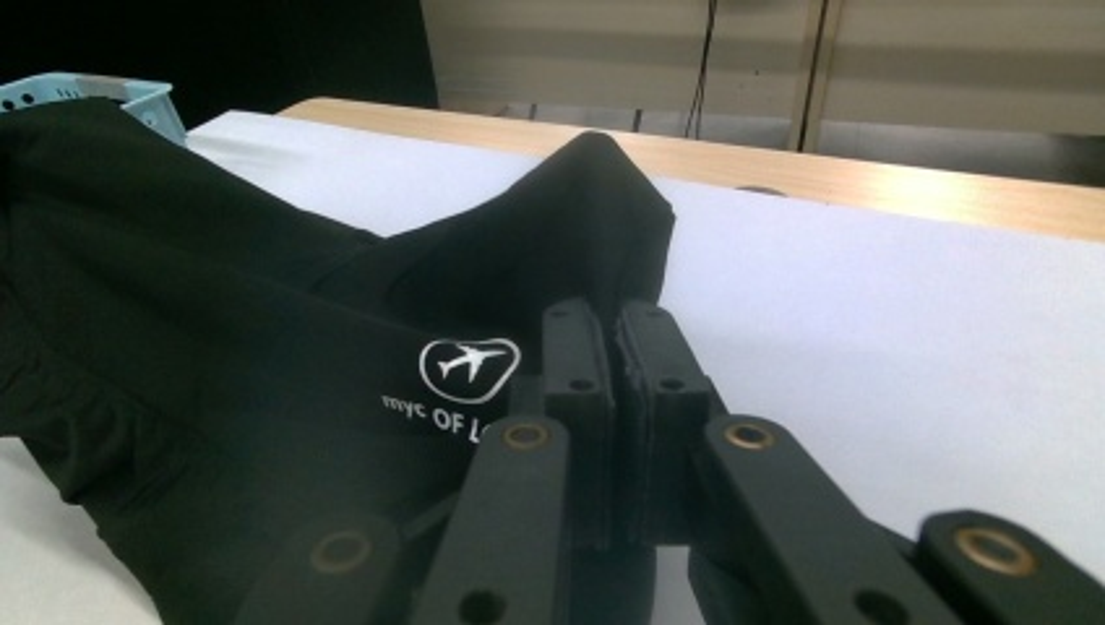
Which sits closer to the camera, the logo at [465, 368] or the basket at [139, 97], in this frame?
The logo
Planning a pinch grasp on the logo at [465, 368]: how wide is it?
About 1.4 cm
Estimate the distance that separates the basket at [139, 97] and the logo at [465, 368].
About 42.1 cm
